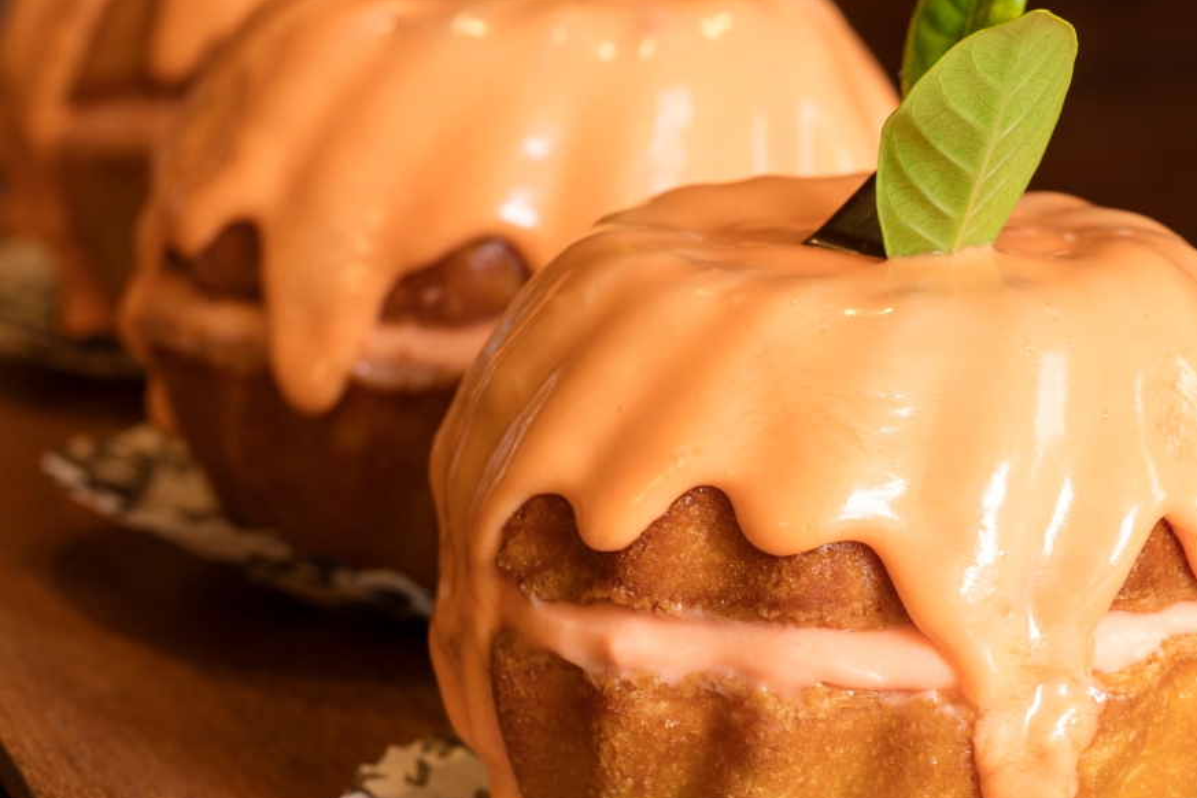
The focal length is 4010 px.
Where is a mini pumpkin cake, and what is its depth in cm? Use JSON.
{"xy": [876, 520], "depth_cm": 36.8}
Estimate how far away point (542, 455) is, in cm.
38.2
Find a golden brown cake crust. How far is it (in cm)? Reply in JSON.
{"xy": [843, 747], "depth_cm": 37.4}
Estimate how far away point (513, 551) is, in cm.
38.5
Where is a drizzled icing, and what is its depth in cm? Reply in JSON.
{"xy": [894, 450], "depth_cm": 37.1}
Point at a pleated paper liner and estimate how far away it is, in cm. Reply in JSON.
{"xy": [204, 528], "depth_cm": 47.5}
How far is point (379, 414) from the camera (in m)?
0.449
